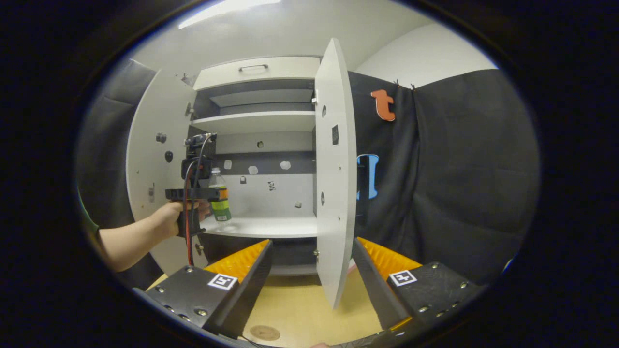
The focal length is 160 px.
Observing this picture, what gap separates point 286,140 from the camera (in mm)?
724

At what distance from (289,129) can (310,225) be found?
482mm

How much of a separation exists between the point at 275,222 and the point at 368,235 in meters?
0.699

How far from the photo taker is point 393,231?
996 mm

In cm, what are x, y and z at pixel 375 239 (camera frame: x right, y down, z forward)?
(48.8, 51.7, 98.5)

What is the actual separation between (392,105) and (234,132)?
1.040 meters

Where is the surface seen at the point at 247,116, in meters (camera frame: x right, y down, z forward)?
(-0.207, -0.231, 0.452)

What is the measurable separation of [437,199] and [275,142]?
42.98 inches

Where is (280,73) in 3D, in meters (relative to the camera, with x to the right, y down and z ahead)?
(-0.107, -0.429, 0.434)

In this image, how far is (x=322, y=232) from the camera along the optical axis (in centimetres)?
42.0

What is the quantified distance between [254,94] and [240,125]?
183 mm

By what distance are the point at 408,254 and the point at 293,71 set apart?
152.1cm

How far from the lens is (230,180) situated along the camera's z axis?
708 millimetres

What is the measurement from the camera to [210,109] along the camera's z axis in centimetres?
54.4

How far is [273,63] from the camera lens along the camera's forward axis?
425 mm

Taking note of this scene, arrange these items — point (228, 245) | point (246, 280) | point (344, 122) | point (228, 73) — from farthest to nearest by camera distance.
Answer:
point (228, 245) > point (228, 73) > point (344, 122) > point (246, 280)

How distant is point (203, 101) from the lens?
18.03 inches

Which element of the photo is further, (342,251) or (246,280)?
(342,251)

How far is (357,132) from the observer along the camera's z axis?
87.0cm

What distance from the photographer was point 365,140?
34.80 inches

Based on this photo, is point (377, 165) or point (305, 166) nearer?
point (305, 166)

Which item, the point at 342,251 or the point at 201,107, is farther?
the point at 201,107

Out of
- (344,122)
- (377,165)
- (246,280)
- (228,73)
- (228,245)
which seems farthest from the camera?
(377,165)
